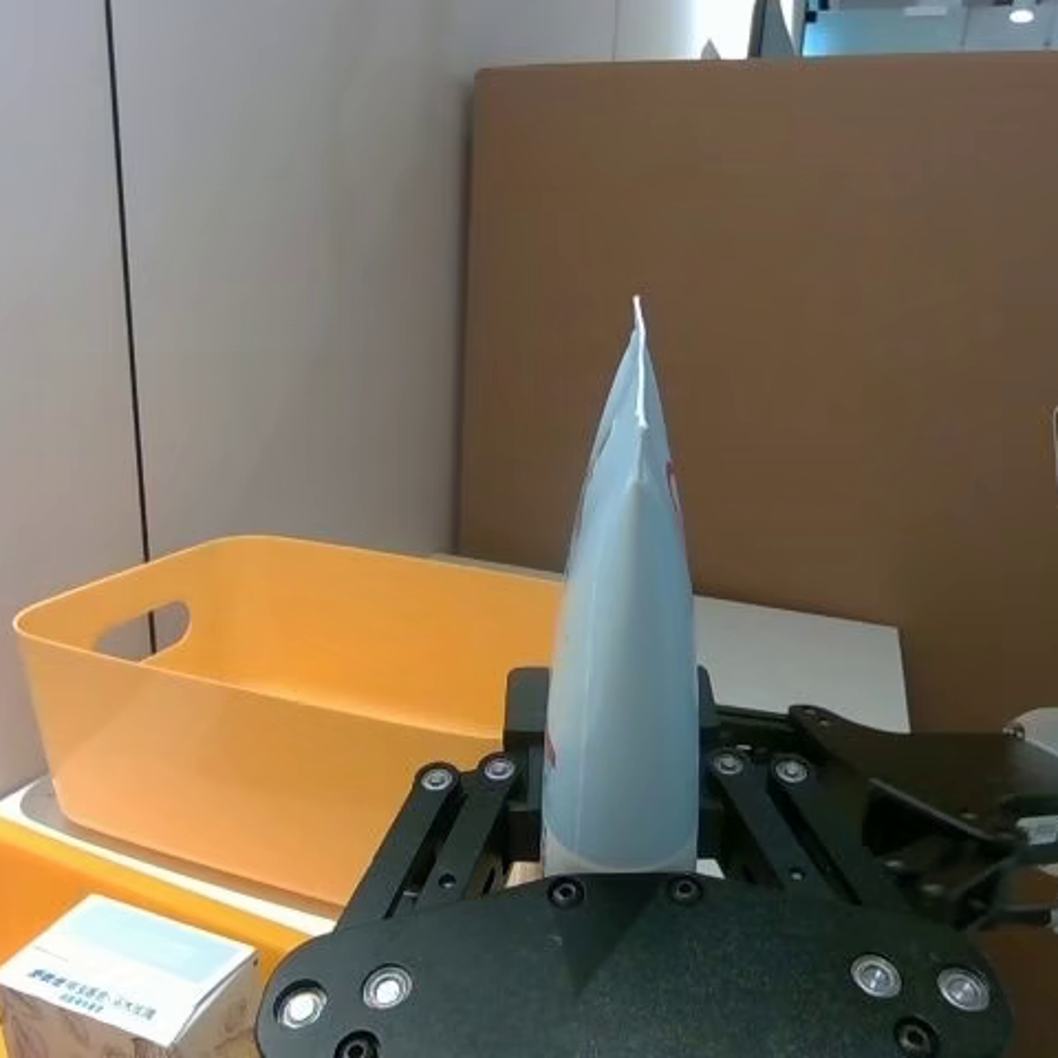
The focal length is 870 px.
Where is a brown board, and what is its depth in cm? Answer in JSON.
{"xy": [867, 331], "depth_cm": 79.3}
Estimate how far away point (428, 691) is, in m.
0.592
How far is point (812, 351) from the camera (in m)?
0.815
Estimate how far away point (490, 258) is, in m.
0.910
